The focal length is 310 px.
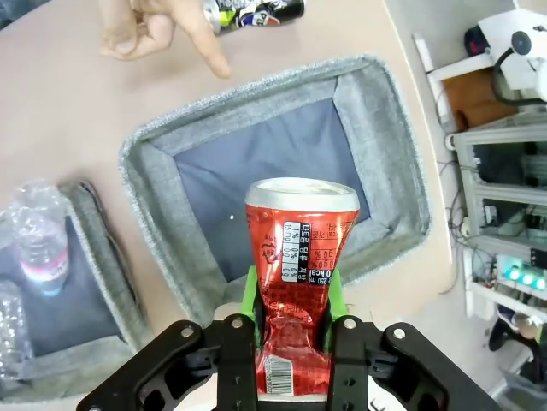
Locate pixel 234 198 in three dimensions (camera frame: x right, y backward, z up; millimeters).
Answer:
(-47, -347, 13)

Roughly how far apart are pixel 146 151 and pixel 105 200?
0.076 m

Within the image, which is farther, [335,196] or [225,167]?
[225,167]

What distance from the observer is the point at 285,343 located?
0.119 m

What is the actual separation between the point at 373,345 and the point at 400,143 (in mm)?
282

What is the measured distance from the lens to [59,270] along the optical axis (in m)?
0.250

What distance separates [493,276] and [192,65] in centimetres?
212.7

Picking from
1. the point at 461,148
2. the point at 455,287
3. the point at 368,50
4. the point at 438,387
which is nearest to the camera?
the point at 438,387

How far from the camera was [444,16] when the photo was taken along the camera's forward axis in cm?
138.1

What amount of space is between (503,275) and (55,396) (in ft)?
7.536

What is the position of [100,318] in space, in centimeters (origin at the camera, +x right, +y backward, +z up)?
(-21.8, -32.5, -13.4)

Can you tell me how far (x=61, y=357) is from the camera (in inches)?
12.27

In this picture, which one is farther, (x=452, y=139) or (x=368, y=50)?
(x=452, y=139)

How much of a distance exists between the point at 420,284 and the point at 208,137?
1.225ft

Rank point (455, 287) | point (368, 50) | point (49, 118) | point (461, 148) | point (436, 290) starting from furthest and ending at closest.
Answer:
point (455, 287)
point (461, 148)
point (436, 290)
point (368, 50)
point (49, 118)

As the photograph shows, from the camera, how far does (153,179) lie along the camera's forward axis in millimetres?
312

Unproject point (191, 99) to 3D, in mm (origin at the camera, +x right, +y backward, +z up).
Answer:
(-95, -326, 124)

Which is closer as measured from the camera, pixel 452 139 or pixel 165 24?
pixel 165 24

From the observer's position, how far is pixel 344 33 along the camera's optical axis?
0.358 m

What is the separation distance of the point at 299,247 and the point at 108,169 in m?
0.286

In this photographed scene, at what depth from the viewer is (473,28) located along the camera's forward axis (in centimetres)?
138.6

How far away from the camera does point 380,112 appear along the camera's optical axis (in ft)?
1.110

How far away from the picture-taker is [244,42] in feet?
1.085
